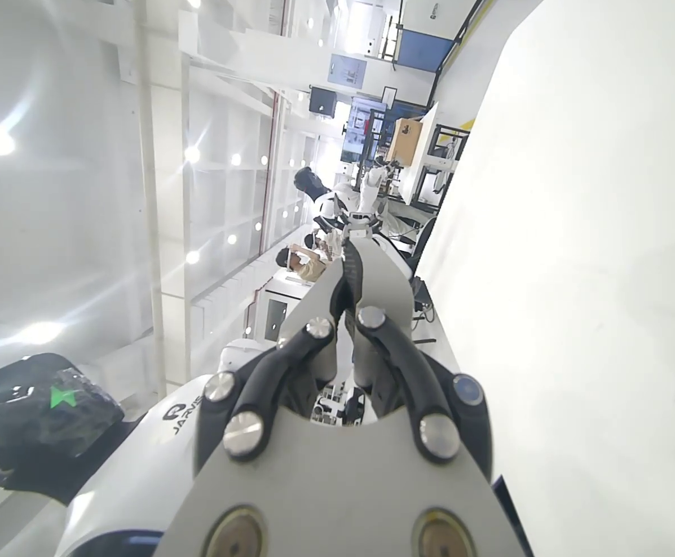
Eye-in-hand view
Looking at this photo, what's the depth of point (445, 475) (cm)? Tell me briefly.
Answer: Point (445, 475) sits 5.5cm from the camera.
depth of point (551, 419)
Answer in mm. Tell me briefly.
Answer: Along the camera's viewing axis, point (551, 419) is 217mm out.
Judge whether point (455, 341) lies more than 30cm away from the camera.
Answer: Yes
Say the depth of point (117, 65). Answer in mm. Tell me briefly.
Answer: Point (117, 65) appears at a camera distance of 2297mm.
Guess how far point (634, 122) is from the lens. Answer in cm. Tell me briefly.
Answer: Point (634, 122) sits 19.1cm from the camera.
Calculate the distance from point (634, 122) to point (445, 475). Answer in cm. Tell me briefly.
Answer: The distance of point (634, 122) from point (445, 475) is about 31.8cm.
